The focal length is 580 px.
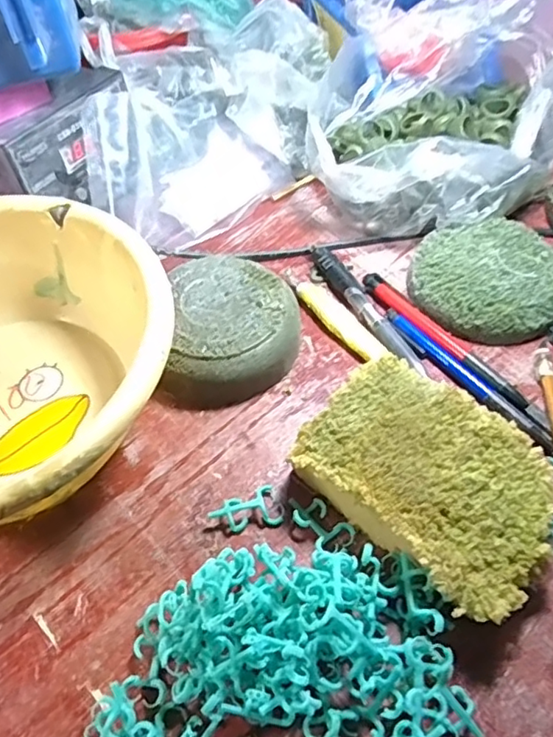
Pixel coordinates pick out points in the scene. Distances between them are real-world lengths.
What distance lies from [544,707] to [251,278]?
289mm

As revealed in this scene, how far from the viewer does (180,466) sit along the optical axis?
1.121ft

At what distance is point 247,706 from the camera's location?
0.24m

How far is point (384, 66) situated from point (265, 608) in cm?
44.4

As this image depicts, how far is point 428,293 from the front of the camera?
0.41 meters

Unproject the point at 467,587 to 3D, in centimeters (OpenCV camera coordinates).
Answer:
(8.8, 10.1, 26.2)

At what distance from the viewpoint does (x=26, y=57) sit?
0.37 m

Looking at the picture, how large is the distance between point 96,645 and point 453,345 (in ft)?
0.91

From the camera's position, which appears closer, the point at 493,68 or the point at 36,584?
the point at 36,584

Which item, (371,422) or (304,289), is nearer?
(371,422)

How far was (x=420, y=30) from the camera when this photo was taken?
482 mm

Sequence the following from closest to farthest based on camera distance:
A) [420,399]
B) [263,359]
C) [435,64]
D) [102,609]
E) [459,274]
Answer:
[102,609] < [420,399] < [263,359] < [459,274] < [435,64]

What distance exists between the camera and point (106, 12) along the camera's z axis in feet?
1.73

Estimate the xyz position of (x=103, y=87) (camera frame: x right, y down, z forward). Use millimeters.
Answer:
(-127, -203, 443)

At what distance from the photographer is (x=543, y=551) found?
27.6 cm

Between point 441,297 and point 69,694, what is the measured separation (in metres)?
0.32

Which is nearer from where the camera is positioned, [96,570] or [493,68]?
[96,570]

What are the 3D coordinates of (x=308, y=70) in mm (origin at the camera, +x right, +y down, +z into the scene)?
(27, -255, 532)

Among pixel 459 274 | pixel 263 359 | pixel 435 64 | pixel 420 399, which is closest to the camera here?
pixel 420 399

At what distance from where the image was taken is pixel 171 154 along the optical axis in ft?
1.64

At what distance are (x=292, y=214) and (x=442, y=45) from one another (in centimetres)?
16.6

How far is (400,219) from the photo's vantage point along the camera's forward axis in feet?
1.45

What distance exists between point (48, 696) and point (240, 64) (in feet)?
1.46
